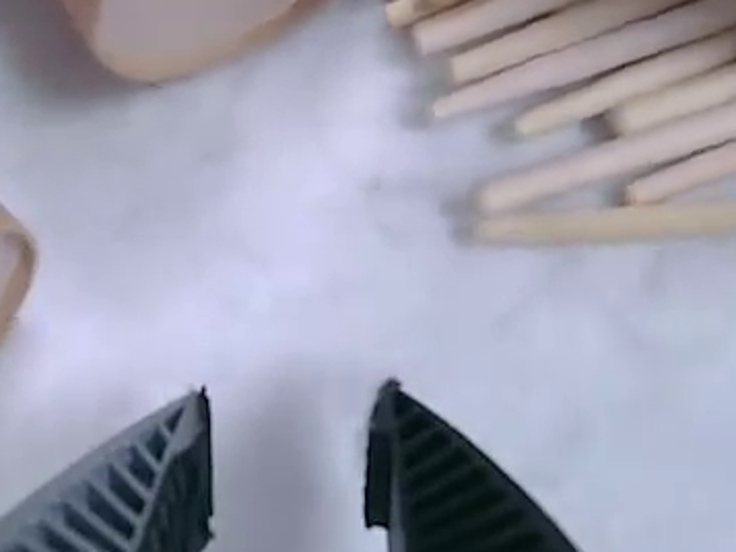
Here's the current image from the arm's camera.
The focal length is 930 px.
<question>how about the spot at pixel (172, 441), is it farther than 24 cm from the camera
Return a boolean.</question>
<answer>False</answer>
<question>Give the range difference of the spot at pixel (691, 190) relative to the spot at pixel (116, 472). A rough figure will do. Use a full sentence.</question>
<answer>The spot at pixel (691, 190) is farther from the camera than the spot at pixel (116, 472) by 4 cm.</answer>
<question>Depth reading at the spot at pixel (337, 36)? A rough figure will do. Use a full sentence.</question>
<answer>Along the camera's viewing axis, the spot at pixel (337, 36) is 16 cm out.</answer>
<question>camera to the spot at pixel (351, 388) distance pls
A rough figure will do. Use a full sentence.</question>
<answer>Along the camera's viewing axis, the spot at pixel (351, 388) is 14 cm out.</answer>
